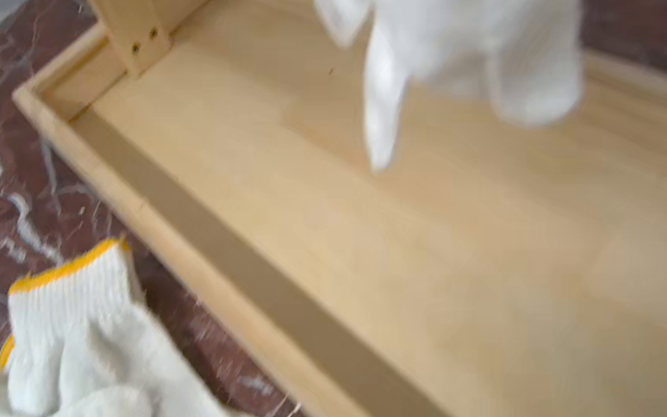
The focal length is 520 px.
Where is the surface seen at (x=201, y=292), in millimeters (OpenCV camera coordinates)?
(-75, 44, 286)

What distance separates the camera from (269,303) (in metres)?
0.32

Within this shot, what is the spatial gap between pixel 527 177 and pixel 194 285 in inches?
8.09

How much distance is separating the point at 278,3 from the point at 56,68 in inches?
7.96

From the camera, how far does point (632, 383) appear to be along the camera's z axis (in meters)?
0.27

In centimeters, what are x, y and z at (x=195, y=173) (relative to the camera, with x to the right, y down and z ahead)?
(-10.6, -2.5, 38.4)

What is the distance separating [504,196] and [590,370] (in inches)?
3.88

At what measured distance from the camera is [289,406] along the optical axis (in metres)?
0.29

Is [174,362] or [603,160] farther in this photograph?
[603,160]

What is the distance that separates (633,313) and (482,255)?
0.07 metres

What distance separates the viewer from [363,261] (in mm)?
325

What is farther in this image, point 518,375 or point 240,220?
point 240,220

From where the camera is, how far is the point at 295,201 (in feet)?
1.17

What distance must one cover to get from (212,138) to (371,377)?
0.21 meters

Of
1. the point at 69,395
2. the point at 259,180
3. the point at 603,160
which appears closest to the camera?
the point at 69,395

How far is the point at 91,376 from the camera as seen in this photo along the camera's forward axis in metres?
0.28

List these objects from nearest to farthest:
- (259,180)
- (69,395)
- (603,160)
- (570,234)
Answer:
(69,395), (570,234), (603,160), (259,180)

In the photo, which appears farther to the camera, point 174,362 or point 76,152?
point 76,152

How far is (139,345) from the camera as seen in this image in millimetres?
300

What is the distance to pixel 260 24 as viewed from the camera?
1.525 ft

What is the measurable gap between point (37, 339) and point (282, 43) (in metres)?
0.29

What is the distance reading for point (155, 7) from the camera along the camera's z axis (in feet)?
1.44

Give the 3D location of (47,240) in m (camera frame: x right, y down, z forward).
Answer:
(-0.227, 0.024, 0.382)
